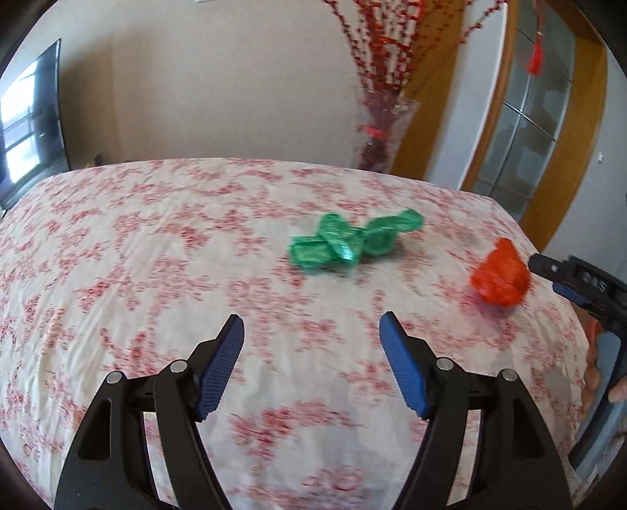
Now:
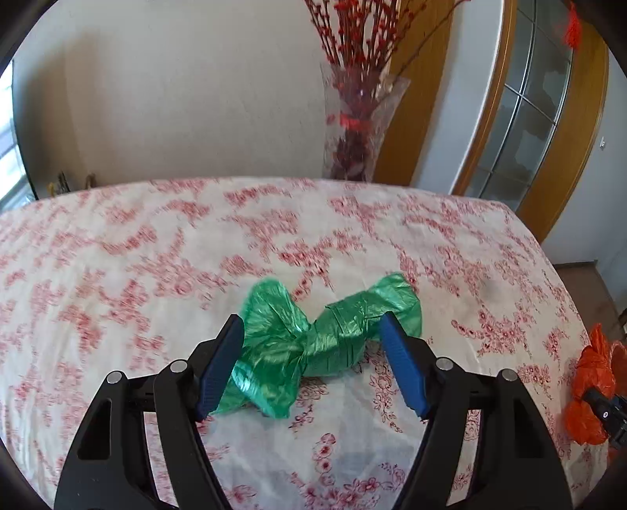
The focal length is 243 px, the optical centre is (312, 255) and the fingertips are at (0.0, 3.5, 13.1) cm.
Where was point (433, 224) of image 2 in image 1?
[433, 201]
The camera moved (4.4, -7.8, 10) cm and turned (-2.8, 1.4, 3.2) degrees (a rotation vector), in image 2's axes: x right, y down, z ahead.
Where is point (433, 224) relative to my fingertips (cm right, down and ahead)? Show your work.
Same point in image 1: (433, 201)
Lens distortion: too large to triangulate
Estimated depth ≈ 24.6 cm
Right of the camera ≈ 13.5 cm
Down from the camera ≈ -3.4 cm
From the fingertips = (right, down, depth) − fingertips = (13.5, -3.4, 24.6) − (0.0, 3.5, 13.1) = (13.5, -6.9, 11.5) cm
If I closed now, would that point be between the fingertips? no
